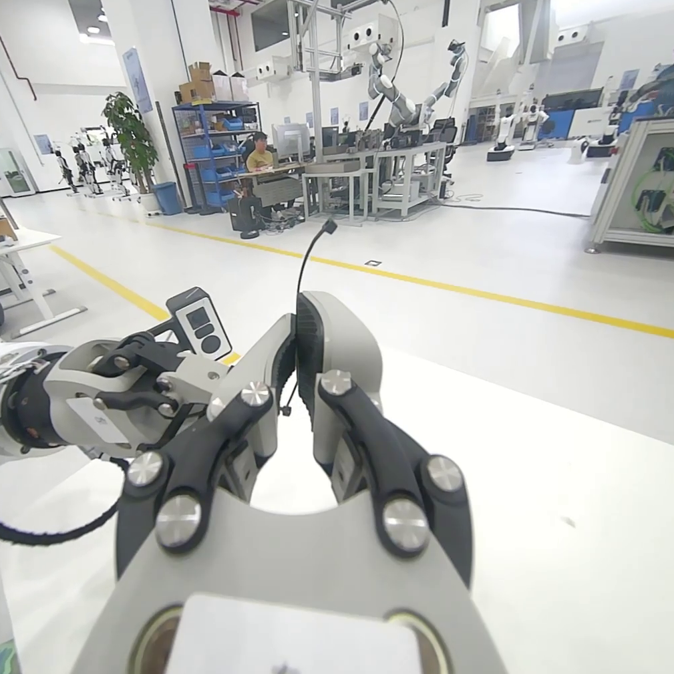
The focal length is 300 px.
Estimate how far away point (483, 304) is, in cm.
193.5
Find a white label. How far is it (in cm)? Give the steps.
Location: (229, 641)
Endpoints: (175, 640), (416, 640)
Span in the image = 416 - 175 = 241 px
True span ~ 3.6 cm
Depth = focal length * true span / span in the image = 300 * 3.6 / 241 = 4.5 cm
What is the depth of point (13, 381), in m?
0.182
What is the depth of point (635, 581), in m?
0.270
